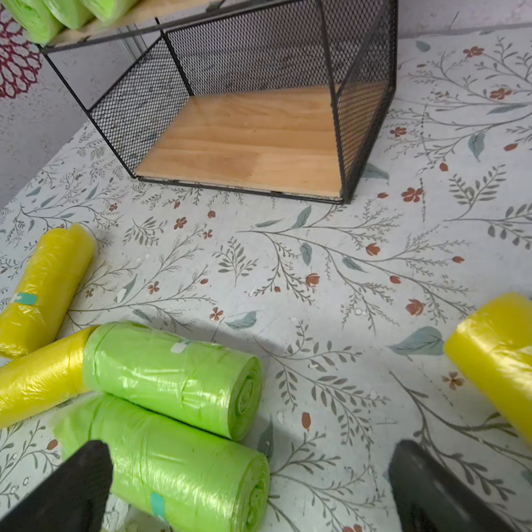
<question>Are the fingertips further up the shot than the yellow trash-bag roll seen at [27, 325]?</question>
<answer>No.</answer>
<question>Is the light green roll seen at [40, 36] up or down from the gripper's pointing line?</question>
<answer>Up.</answer>
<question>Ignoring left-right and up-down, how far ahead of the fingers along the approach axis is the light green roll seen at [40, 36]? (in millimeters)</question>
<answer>295 mm.</answer>
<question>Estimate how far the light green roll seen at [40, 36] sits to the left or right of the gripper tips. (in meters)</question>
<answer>0.199 m to the left.</answer>
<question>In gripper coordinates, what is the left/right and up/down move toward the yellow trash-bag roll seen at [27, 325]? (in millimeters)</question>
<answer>212 mm to the left; 83 mm down.</answer>
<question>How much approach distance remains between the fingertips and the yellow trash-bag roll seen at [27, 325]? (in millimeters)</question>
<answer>186 mm.</answer>
